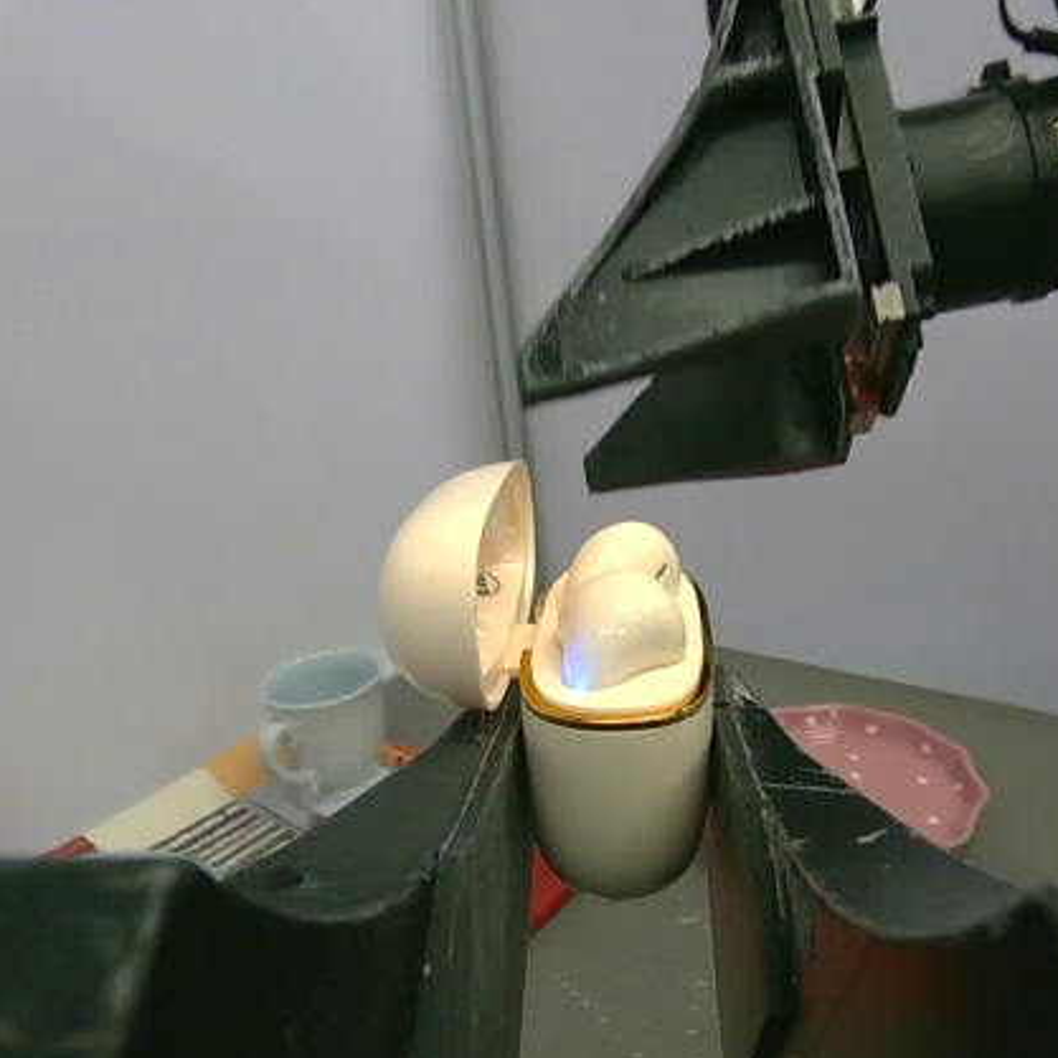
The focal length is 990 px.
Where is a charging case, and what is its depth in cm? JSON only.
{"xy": [620, 752], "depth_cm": 10.7}
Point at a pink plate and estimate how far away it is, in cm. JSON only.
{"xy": [914, 772], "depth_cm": 68.3}
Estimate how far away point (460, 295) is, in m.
0.957
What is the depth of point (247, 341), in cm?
76.6
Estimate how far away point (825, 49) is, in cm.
21.6
